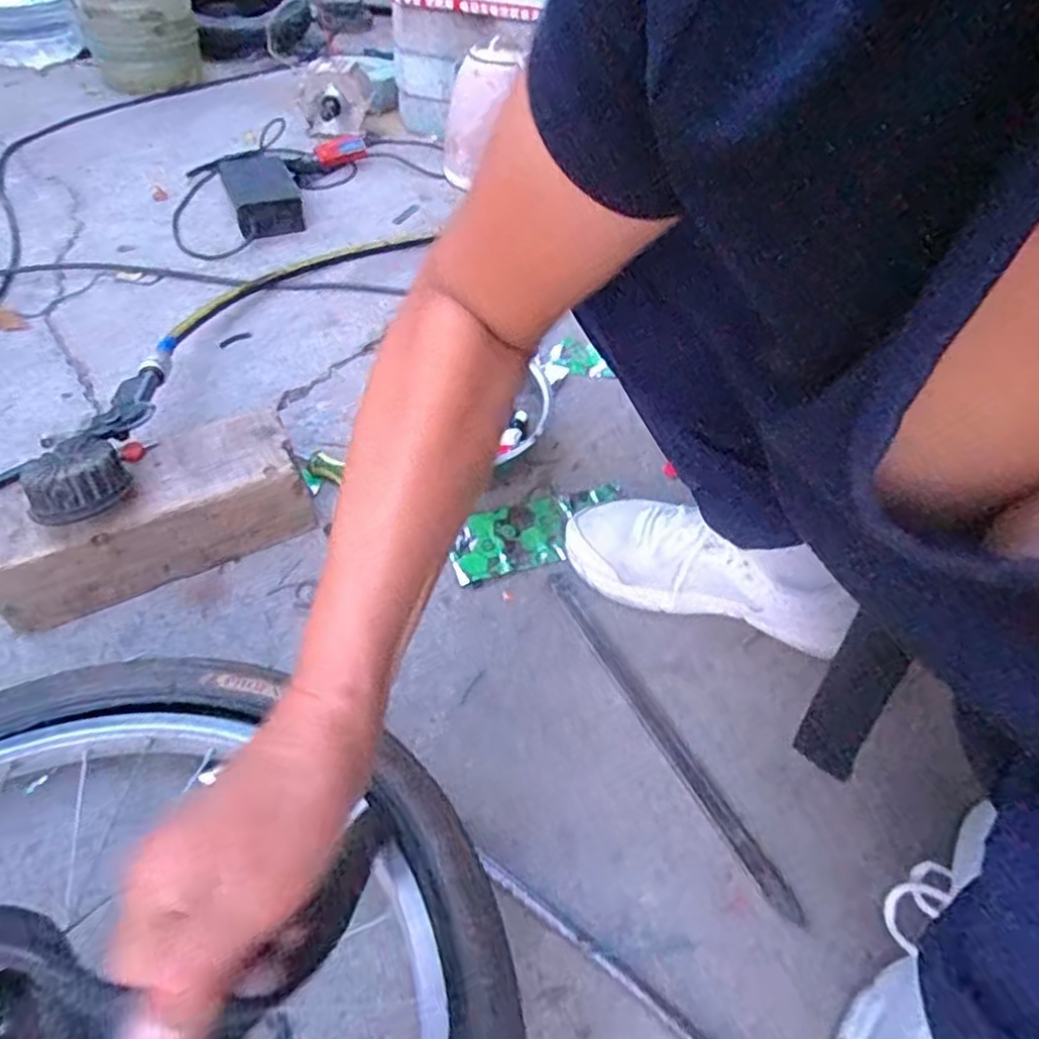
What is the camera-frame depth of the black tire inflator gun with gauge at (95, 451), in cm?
60.4
